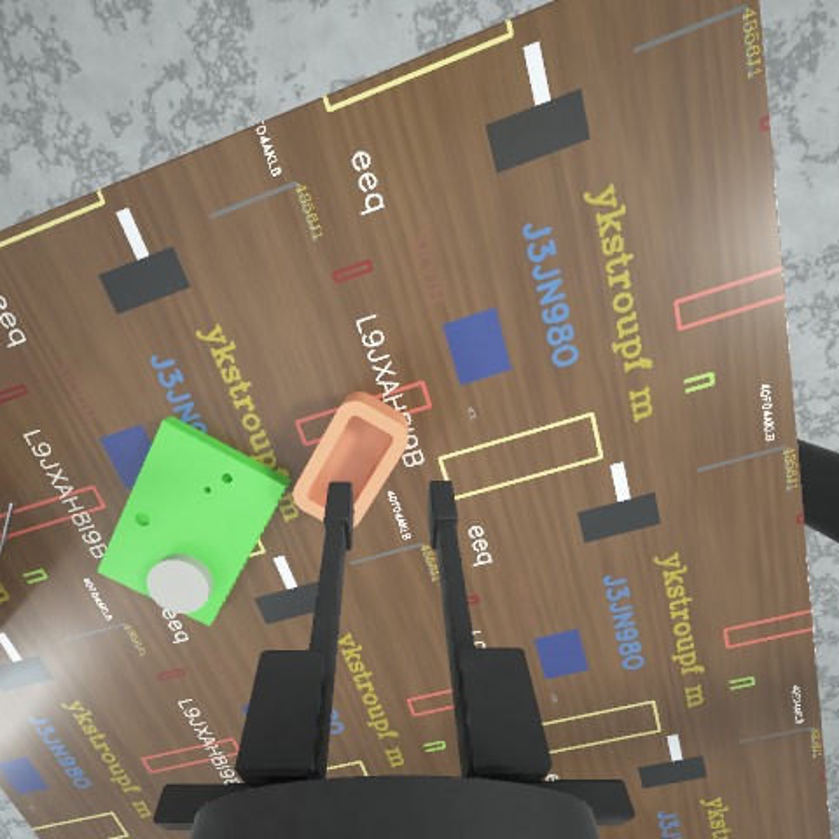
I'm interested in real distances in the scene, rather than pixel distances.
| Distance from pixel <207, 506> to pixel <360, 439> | 11.3 cm |
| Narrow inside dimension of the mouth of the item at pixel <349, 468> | 2.8 cm |
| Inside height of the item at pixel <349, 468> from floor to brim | 1.8 cm |
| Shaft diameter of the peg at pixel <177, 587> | 4.3 cm |
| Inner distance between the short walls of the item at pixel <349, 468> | 6.2 cm |
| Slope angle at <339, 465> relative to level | 0° |
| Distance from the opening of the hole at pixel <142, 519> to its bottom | 0.4 cm |
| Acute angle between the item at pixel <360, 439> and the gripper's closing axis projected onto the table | 59° |
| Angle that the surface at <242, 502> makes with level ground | 0° |
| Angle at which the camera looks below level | 75° |
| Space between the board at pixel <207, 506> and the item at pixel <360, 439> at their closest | 0.8 cm |
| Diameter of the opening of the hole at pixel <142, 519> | 1.0 cm |
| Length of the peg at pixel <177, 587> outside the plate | 0.7 cm |
